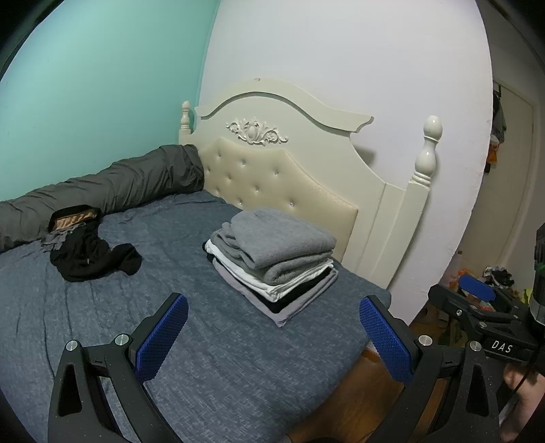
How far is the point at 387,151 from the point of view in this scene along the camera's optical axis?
1.978 feet

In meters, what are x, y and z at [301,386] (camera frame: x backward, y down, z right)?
(-0.341, 0.321, 0.058)

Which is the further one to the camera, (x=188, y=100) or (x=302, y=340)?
(x=188, y=100)

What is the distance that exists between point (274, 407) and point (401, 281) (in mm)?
636

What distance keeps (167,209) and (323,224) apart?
30.21 inches

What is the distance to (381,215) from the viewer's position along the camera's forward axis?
23.52 inches

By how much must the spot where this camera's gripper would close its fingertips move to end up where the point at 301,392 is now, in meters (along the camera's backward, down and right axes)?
(-0.199, 0.293, 0.057)

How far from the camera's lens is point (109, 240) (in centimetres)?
68.9

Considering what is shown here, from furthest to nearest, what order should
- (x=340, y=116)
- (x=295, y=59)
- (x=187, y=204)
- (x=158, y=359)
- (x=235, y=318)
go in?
(x=187, y=204) > (x=295, y=59) > (x=340, y=116) > (x=235, y=318) > (x=158, y=359)

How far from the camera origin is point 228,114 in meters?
0.905

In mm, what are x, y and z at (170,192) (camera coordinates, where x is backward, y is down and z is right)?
(-1079, -221, -592)

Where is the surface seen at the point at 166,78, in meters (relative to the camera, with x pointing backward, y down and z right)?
(-0.981, -1.014, -0.715)

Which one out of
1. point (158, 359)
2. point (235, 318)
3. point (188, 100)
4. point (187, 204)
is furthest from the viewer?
point (188, 100)

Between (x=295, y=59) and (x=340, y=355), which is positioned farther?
(x=295, y=59)

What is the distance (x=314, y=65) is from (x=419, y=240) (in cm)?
79.7

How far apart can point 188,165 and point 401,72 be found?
1114mm

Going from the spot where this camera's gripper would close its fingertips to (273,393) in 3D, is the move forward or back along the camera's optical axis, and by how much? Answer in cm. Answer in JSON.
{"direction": "forward", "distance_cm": 19.4}

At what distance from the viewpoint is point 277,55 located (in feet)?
2.428

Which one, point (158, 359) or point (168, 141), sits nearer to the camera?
point (158, 359)

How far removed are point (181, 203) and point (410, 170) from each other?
3.487 ft

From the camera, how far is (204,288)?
58.2 centimetres

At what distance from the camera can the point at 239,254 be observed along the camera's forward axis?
52.4 cm

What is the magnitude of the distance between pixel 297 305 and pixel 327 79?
2.684 ft

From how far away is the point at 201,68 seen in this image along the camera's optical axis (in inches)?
43.75

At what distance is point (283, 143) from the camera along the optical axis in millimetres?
760

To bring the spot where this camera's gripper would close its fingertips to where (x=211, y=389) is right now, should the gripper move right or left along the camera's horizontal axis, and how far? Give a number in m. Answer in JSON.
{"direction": "left", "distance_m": 0.125}

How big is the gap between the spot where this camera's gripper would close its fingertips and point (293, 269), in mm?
378
